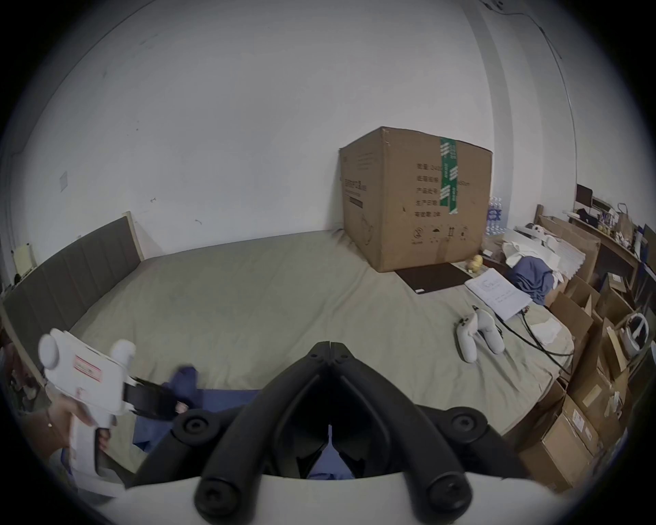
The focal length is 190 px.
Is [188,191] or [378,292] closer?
[378,292]

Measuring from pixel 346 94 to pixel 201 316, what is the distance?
1.298m

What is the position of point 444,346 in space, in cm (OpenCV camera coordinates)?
(26.2, 18.6, 36.2)

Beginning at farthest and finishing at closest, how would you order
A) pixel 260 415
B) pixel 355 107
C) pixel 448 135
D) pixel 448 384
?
1. pixel 448 135
2. pixel 355 107
3. pixel 448 384
4. pixel 260 415

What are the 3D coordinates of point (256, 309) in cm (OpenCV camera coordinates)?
(-20.1, 13.1, 51.9)

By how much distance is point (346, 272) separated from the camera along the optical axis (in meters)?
0.690

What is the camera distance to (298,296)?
0.569 m

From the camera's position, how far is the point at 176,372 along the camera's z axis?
0.301 meters

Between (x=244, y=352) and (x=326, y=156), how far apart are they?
1057 mm

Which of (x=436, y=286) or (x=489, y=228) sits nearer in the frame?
(x=436, y=286)

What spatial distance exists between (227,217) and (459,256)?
125.6 centimetres

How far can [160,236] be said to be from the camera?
1009mm

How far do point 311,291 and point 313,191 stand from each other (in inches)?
28.63

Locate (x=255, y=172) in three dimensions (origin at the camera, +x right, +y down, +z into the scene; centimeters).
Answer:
(-41.7, -51.9, 99.5)

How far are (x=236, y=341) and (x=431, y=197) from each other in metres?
0.724

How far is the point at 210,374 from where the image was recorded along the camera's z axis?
12.46 inches

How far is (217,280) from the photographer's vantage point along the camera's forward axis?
68.0cm

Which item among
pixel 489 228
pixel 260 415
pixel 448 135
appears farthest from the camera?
pixel 489 228

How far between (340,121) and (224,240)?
1016 millimetres

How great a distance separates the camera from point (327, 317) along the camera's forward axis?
0.480 metres

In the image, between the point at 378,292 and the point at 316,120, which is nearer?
the point at 378,292

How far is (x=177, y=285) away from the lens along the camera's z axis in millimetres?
651

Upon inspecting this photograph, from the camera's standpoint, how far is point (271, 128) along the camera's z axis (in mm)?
898
